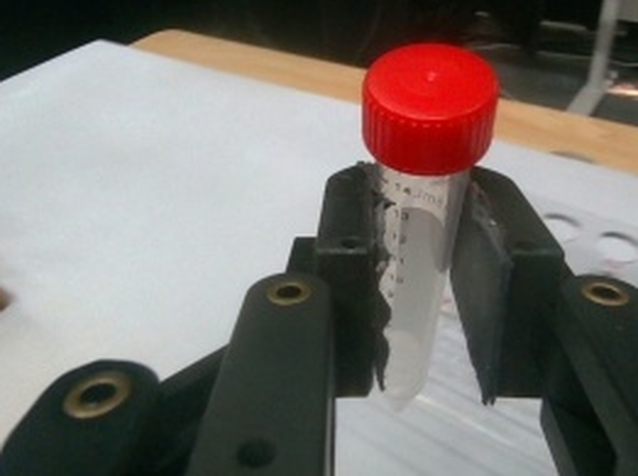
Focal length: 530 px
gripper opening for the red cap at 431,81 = 1.7 cm.
